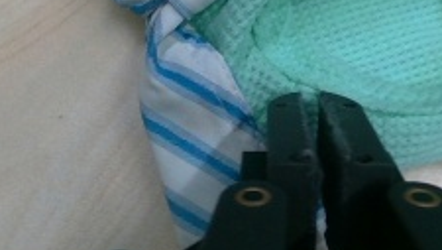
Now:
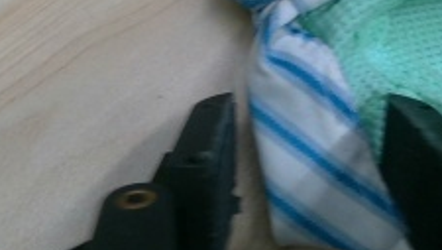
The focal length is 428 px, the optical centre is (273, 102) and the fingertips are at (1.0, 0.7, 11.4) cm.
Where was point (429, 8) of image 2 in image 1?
out of view
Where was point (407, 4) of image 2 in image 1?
out of view
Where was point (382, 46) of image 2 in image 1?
[285, 38]
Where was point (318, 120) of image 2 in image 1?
[215, 128]
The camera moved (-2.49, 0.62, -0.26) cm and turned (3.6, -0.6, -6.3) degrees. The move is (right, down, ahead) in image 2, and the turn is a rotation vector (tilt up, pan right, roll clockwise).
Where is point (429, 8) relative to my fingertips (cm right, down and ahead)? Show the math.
Same point in image 1: out of view, so can't triangulate
Depth ≈ 12.7 cm
Right of the camera = (x - centre x) · depth / focal length = (429 - 273) · 12.7 / 428 = 4.6 cm
Down from the camera = (y - centre y) · depth / focal length = (8 - 102) · 12.7 / 428 = -2.8 cm
From the fingertips = (right, down, depth) - fingertips = (4.6, -2.8, 12.7) - (1.0, 0.7, 11.4) = (3.6, -3.5, 1.3) cm
Between the fingers? no
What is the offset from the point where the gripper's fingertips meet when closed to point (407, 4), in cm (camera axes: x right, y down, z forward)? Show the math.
Same point in image 1: out of view, so can't triangulate
Depth ≈ 12.5 cm
Right of the camera = (x - centre x) · depth / focal length = (407 - 273) · 12.5 / 428 = 3.9 cm
Down from the camera = (y - centre y) · depth / focal length = (4 - 102) · 12.5 / 428 = -2.9 cm
From the fingertips = (right, down, depth) - fingertips = (3.9, -2.9, 12.5) - (1.0, 0.7, 11.4) = (2.9, -3.6, 1.1) cm
Between the fingers? no
